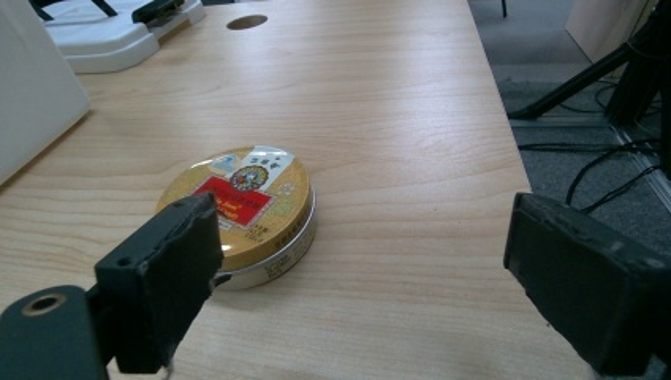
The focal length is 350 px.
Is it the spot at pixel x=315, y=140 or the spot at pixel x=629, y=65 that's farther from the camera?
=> the spot at pixel x=629, y=65
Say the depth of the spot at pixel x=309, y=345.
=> 122 mm
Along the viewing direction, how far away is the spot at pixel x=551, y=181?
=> 995 mm
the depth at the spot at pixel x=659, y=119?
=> 1126 mm
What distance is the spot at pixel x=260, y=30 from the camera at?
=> 382 mm
